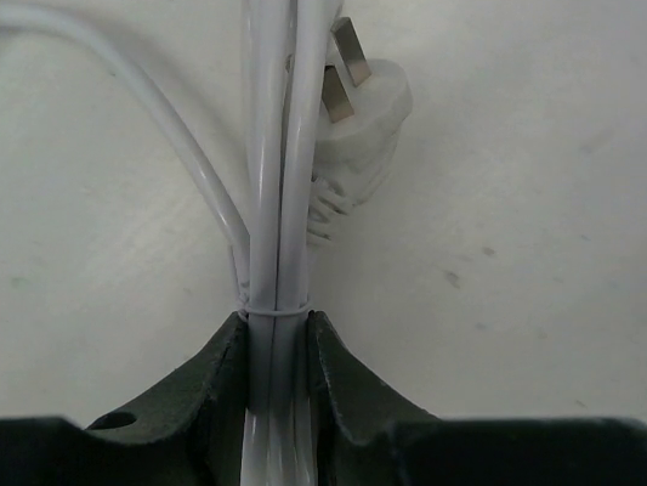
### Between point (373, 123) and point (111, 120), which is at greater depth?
Point (111, 120)

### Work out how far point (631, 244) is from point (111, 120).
About 18 centimeters

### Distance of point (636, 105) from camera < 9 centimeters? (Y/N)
N

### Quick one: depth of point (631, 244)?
About 16 centimeters

